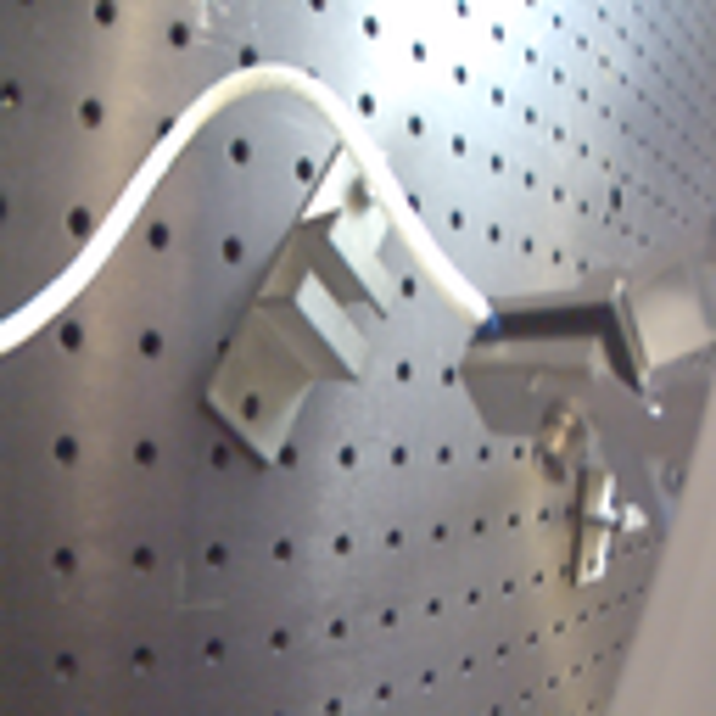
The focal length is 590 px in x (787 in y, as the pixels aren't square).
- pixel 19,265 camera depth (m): 0.142
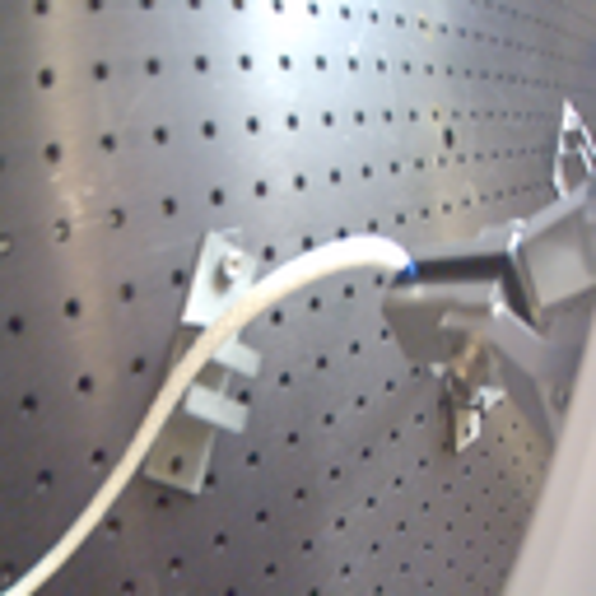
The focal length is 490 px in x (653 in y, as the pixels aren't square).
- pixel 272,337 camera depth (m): 0.246
